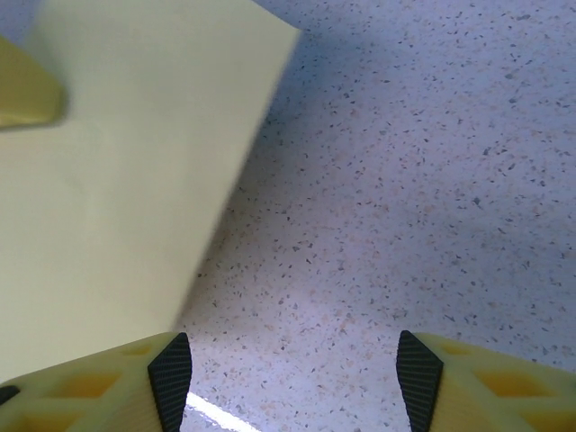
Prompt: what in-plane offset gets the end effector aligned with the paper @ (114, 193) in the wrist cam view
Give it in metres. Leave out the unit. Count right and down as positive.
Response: [-0.072, -0.019]

